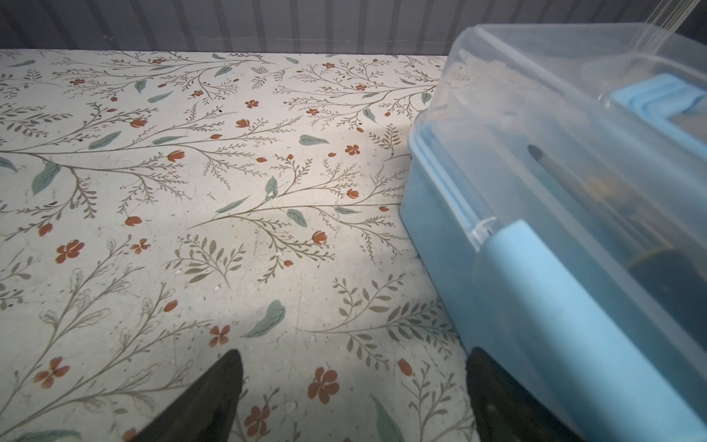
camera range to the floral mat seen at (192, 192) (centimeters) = 21.3
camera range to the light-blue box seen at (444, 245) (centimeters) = 15.1
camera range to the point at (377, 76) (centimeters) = 36.9
